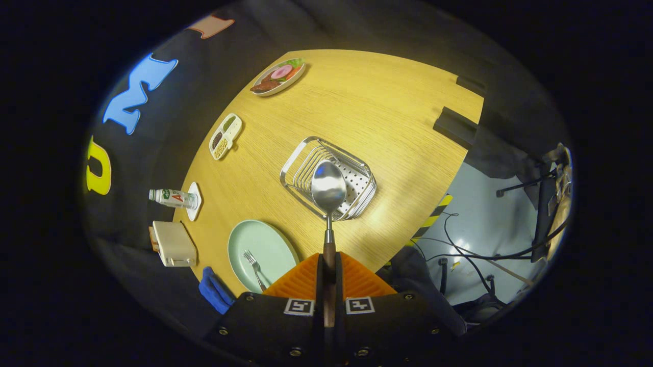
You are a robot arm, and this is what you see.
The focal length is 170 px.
Check whether the camera can see a plate. Answer yes or no. Yes.
Find the wooden table and give the pixel. (Use 'can't see it' if it's out of view.) (357, 102)
Give the pixel coordinates of a spoon. (Use 'can't see it' if it's out of view.) (329, 191)
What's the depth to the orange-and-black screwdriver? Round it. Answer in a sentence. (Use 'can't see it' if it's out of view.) can't see it
Judge whether pixel (460, 172) lies more than 190 centimetres away from the camera. Answer yes or no. No.
Compare pixel (270, 223) with pixel (194, 135): which one is closer to the camera? Tell me briefly. Looks like pixel (270, 223).
I need the actual distance from the fork at (255, 267) to pixel (394, 194), not the on-screen one. Round it. Tell me briefly. (Use 'can't see it' if it's out of view.) roughly 31 centimetres
